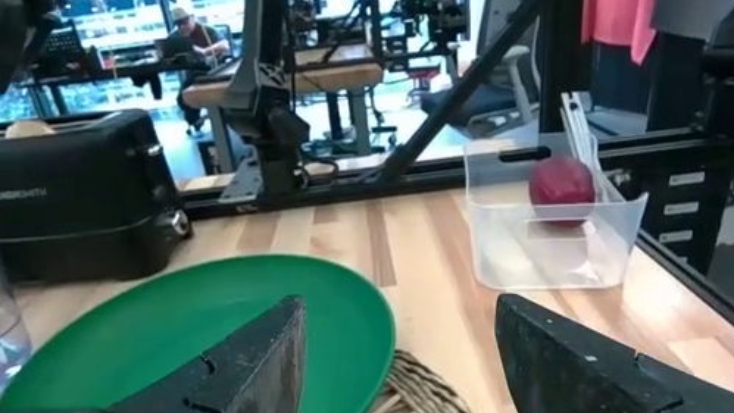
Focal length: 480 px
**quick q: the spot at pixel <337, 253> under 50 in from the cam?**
yes

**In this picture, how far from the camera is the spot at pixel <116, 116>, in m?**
0.501 m

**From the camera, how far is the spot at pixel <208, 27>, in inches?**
152.8 in

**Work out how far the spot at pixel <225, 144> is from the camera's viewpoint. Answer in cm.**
196.0 cm

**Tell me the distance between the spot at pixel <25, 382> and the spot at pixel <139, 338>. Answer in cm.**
8.2 cm

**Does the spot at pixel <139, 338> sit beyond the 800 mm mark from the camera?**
no

